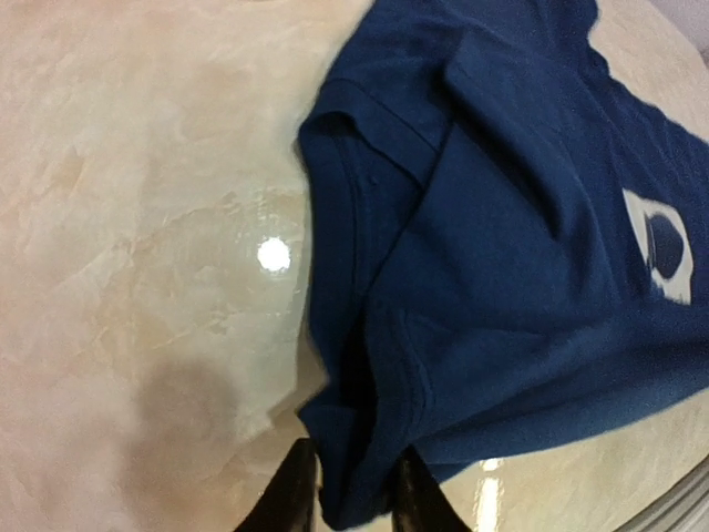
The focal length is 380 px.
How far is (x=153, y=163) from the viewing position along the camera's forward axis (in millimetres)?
144

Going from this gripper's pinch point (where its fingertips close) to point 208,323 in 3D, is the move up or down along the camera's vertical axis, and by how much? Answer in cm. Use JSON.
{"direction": "up", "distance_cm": 2.8}

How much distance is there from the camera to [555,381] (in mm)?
177

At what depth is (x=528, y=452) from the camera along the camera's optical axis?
0.167 m

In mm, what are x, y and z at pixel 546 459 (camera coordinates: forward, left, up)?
(178, -113, -115)

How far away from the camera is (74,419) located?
0.115 m

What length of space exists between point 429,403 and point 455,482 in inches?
2.15

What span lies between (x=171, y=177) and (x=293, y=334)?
0.275ft

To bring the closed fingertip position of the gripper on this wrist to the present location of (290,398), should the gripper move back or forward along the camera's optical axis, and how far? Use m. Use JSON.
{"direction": "forward", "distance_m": 0.052}

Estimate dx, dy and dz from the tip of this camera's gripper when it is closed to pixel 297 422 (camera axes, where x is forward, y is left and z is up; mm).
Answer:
(51, 22, -14)

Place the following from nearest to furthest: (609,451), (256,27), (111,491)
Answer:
(111,491) < (256,27) < (609,451)

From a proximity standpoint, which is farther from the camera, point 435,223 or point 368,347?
point 435,223

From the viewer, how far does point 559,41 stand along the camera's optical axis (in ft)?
0.812

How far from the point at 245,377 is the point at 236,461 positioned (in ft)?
0.118

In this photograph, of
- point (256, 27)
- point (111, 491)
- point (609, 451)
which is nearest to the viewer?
point (111, 491)

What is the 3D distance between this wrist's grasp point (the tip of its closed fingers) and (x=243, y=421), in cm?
6.3

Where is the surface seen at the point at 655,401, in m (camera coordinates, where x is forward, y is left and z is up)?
(0.205, -0.227, -0.106)

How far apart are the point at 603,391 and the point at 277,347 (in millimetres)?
193

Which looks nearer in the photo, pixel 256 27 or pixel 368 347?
pixel 368 347

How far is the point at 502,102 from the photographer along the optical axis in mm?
195

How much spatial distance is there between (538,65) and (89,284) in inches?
12.01

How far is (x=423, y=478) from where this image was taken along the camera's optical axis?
71 millimetres

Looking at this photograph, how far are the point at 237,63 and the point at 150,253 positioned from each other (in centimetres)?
10.1

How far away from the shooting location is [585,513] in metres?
0.182

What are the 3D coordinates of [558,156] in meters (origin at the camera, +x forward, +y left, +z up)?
(0.200, -0.126, 0.063)

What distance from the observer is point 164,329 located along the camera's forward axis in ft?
0.442

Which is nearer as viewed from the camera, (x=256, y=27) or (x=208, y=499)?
(x=208, y=499)
